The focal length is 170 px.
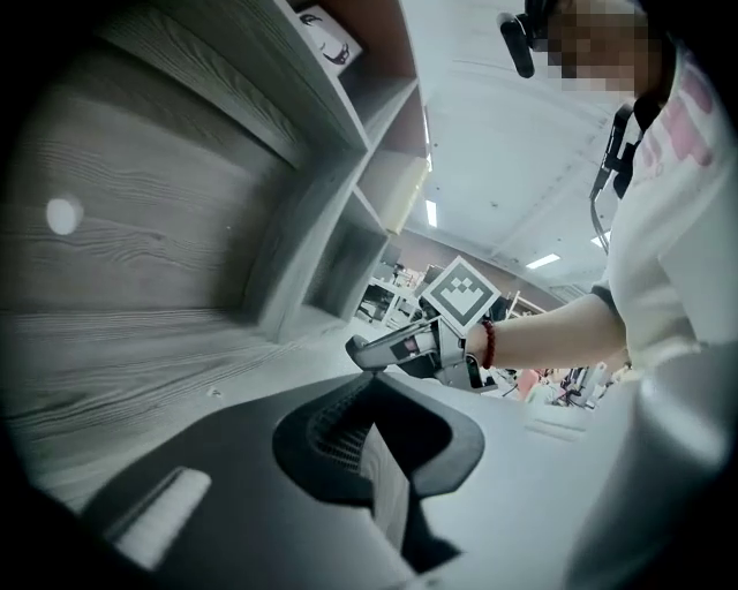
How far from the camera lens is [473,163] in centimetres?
191.5

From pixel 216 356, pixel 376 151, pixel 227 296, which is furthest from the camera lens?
pixel 376 151

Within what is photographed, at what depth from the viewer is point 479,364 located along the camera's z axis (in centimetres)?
19.7

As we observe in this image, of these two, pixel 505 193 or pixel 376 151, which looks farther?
pixel 505 193

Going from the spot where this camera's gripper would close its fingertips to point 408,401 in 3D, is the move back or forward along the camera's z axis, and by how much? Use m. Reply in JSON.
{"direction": "back", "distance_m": 0.036}

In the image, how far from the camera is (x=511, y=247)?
3.380 meters

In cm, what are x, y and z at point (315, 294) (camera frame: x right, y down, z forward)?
(-16.5, 2.1, 50.5)

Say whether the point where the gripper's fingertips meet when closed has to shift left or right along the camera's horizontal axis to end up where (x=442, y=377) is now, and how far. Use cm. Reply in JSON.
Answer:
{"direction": "right", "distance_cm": 8.0}

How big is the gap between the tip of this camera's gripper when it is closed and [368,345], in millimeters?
120

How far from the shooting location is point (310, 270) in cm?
24.5

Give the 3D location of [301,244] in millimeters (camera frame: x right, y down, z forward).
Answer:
(-105, -65, 250)

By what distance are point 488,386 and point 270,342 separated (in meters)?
0.316

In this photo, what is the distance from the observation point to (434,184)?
9.393 ft

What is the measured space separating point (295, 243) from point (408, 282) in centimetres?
234.3

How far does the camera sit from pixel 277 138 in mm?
196

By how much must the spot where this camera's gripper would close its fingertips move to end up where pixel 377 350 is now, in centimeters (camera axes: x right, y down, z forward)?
(0.1, 2.8, 10.6)

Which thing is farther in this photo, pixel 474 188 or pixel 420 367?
pixel 474 188

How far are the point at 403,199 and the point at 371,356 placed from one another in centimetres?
37.7

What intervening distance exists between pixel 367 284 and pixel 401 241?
4.819 meters

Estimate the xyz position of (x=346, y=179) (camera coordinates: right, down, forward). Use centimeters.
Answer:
(-3.6, -15.9, 23.1)

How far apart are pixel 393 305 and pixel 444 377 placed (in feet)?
7.522

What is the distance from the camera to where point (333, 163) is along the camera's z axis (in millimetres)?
241

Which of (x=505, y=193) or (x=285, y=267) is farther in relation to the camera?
(x=505, y=193)

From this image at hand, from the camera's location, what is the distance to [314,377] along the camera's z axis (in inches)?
8.82

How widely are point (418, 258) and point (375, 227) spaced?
183.13 inches

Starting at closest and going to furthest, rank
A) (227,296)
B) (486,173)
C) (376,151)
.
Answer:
1. (227,296)
2. (376,151)
3. (486,173)

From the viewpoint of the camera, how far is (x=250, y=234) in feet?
0.844
